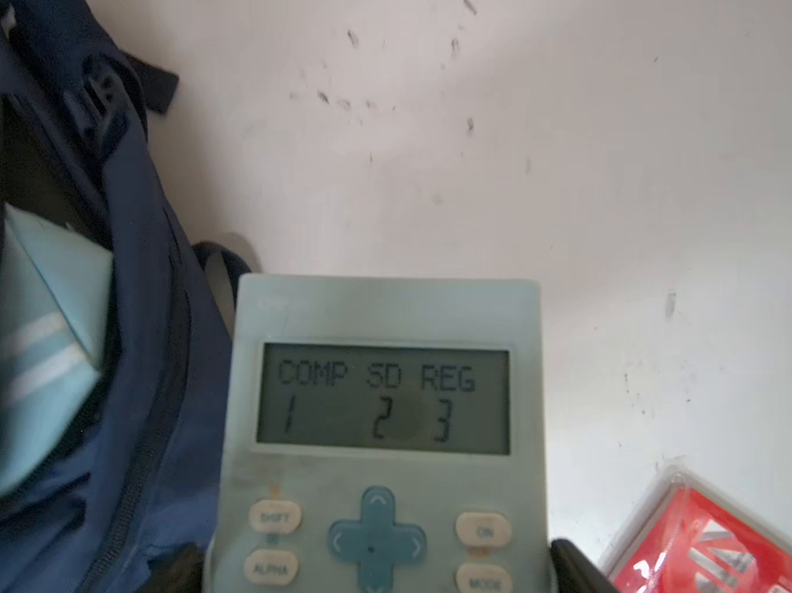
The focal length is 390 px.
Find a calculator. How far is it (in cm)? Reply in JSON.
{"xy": [380, 589], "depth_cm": 7.8}
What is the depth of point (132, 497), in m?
0.174
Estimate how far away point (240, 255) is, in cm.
25.3
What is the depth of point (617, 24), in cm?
22.3
